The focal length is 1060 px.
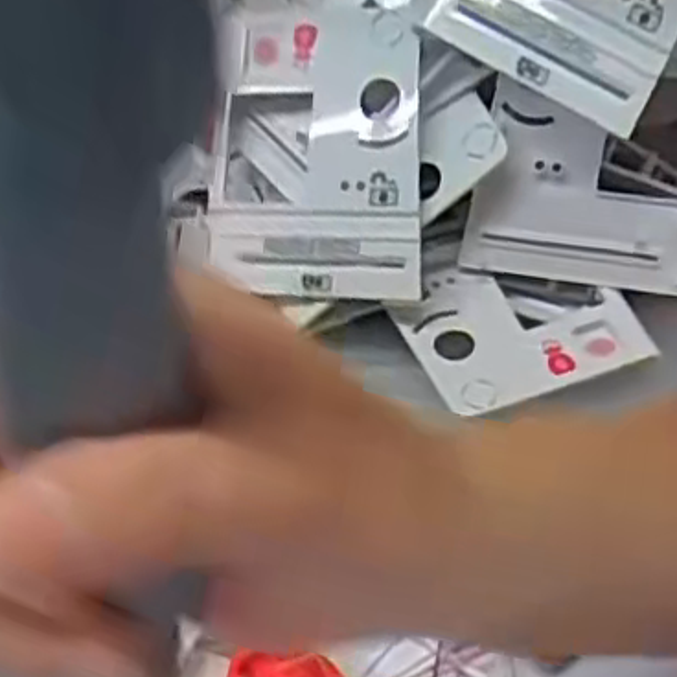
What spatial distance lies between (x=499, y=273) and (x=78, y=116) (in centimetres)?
44.6

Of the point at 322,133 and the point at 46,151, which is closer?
the point at 46,151

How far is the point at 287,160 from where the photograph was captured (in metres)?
0.582

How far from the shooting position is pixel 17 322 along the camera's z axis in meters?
0.163

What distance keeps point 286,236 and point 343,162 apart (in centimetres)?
4.7

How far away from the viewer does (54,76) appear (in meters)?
0.146

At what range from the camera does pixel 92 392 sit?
16.9cm

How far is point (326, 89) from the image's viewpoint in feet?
1.871

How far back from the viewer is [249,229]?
57.6cm

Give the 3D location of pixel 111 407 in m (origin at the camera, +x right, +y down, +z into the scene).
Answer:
(-0.036, 0.011, 0.171)

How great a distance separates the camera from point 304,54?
579 mm

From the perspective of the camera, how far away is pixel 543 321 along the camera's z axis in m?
0.579

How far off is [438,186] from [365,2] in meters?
0.098

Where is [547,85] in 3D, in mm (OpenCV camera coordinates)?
(100, -119, 528)

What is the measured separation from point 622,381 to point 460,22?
0.191m

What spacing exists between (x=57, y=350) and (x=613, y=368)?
0.400m

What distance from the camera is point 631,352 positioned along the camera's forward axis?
531 mm

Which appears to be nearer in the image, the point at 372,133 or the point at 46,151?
the point at 46,151

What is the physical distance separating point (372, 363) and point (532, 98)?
157 millimetres

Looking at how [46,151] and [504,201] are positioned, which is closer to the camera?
[46,151]

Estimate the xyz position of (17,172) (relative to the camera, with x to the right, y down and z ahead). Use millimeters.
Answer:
(-44, -22, 153)
